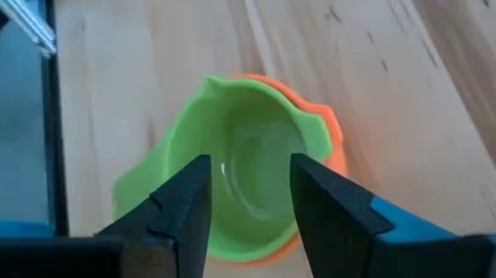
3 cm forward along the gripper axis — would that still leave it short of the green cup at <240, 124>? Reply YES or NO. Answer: YES
